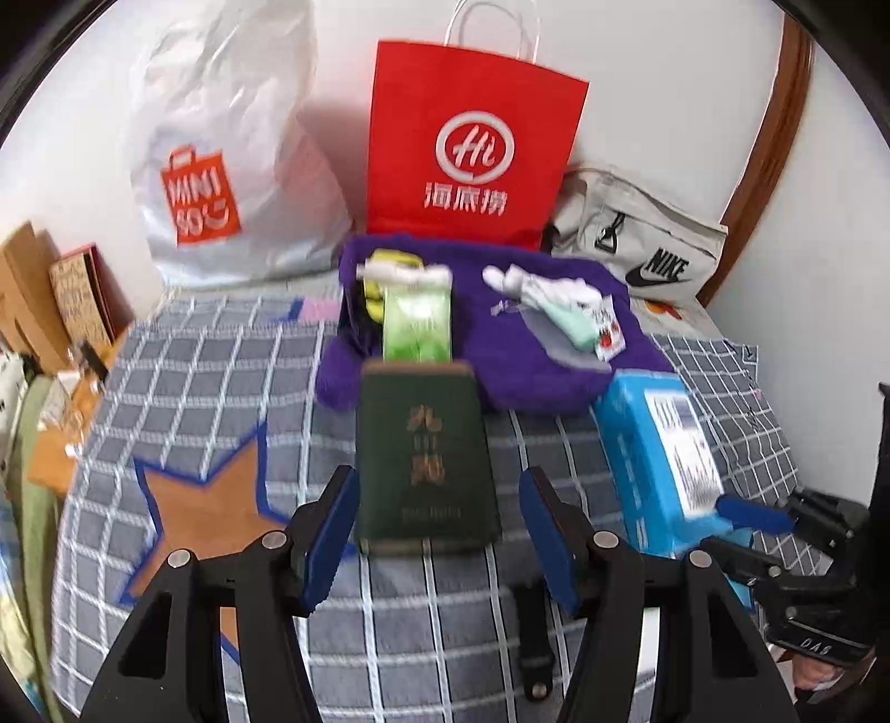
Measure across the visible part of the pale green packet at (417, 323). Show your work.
True size ≈ 5.3 cm
Opposite edges: (384, 323), (450, 324)
Size in pixels = √((450 - 384)² + (324 - 323)²) = 66 px
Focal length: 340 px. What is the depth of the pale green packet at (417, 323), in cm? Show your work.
Depth = focal length × true size / size in pixels = 340 × 5.3 / 66 = 27.3 cm
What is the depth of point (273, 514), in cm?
20.3
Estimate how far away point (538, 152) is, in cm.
30.5
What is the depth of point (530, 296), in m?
0.348
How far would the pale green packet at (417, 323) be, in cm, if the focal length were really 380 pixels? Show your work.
Depth = focal length × true size / size in pixels = 380 × 5.3 / 66 = 30.5 cm
